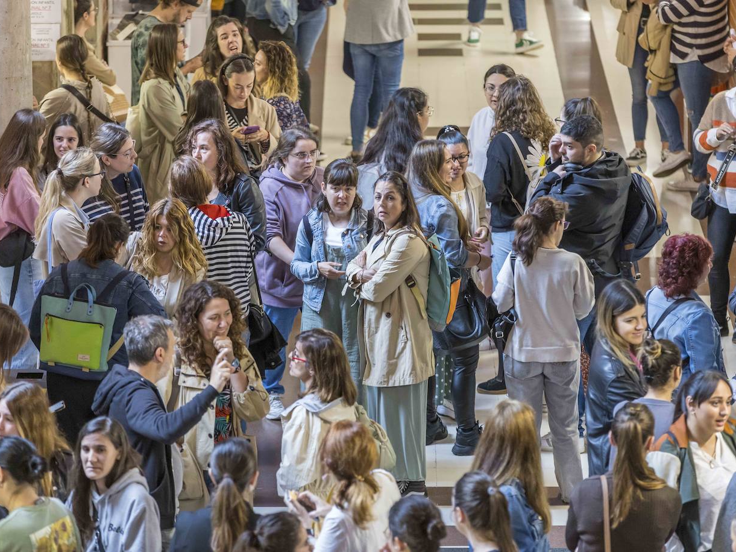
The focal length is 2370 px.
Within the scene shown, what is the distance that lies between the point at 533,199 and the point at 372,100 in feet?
30.4

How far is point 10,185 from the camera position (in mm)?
12611

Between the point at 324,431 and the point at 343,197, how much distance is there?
97.5 inches

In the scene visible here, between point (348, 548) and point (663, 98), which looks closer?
point (348, 548)

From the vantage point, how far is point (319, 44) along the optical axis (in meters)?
27.6

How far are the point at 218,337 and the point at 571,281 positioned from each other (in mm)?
2096

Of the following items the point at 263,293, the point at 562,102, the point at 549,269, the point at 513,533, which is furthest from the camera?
the point at 562,102

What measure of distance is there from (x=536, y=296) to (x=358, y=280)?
0.88 meters

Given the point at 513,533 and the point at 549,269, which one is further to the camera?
the point at 549,269

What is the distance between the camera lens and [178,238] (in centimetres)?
1094

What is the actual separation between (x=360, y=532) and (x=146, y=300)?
275cm

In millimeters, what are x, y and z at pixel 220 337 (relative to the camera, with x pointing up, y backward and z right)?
(-255, -9761, -607)

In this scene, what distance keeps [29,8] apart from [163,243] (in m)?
6.22

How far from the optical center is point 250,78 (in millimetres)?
14815

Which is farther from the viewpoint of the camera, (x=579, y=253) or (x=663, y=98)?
(x=663, y=98)

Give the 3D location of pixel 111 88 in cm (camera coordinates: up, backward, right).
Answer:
(146, -1833, -199)

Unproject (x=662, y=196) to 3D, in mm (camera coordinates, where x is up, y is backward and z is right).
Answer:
(688, -20411, 2535)

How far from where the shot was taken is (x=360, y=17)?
2005 centimetres

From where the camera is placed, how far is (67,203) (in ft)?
38.1

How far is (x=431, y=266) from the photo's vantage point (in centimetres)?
1138

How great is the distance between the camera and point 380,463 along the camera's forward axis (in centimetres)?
964

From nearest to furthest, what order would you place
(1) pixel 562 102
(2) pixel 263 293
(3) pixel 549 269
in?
(3) pixel 549 269 < (2) pixel 263 293 < (1) pixel 562 102

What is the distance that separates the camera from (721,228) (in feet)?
50.4
